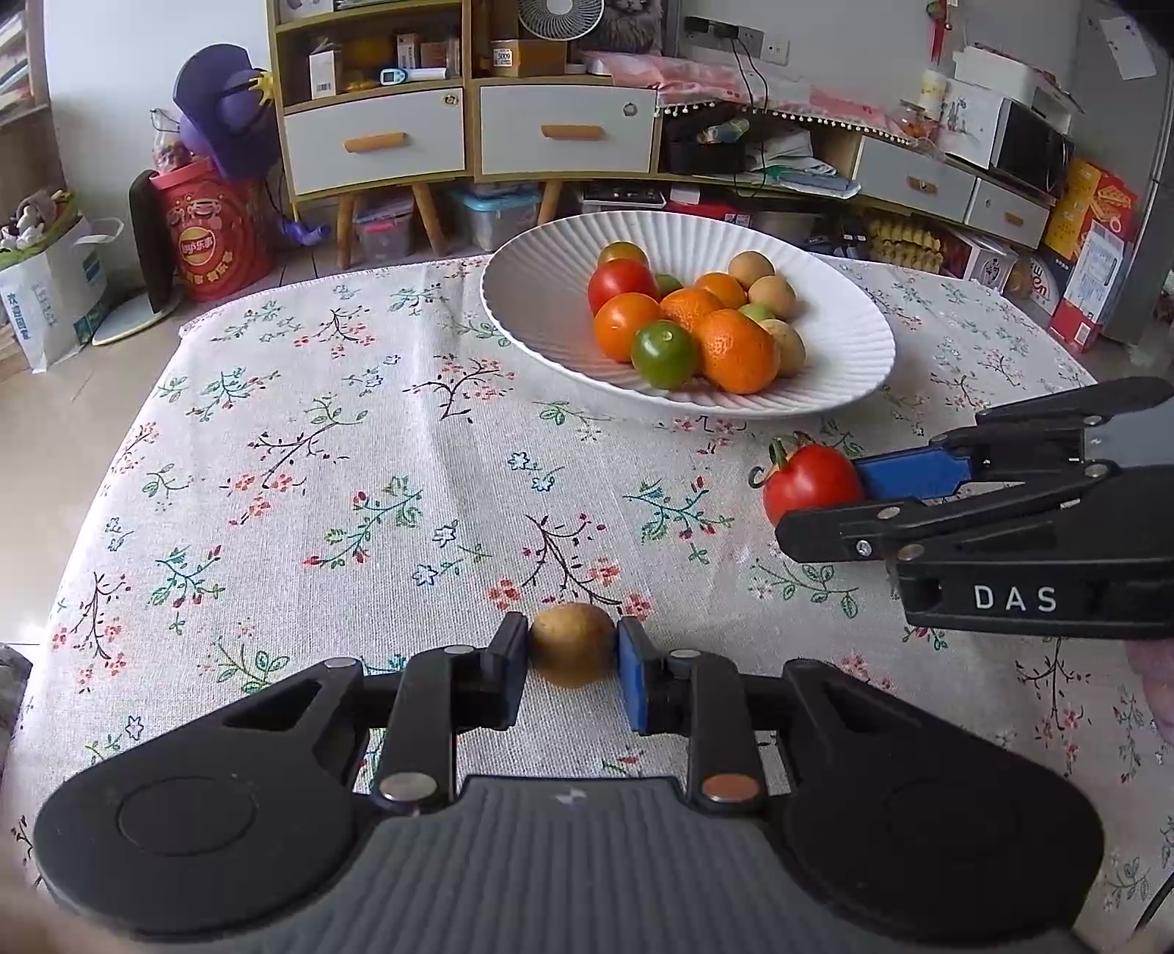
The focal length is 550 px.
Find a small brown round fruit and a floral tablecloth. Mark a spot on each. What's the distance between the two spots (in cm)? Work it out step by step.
Small brown round fruit: pixel (573, 643), depth: about 13.8 cm
Floral tablecloth: pixel (331, 456), depth: about 21.8 cm
Difference across the image: about 11.7 cm
Depth difference = 21.8 - 13.8 = 8.0 cm
Distance = sqrt(difference across the image^2 + depth difference^2) = sqrt(11.7^2 + 8.0^2) = 14.2 cm
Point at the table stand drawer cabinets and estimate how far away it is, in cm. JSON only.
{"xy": [470, 133], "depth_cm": 86.8}
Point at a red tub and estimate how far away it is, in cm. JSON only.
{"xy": [213, 235], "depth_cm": 89.3}
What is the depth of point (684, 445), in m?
0.224
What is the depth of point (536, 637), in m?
0.141
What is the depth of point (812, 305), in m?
0.269
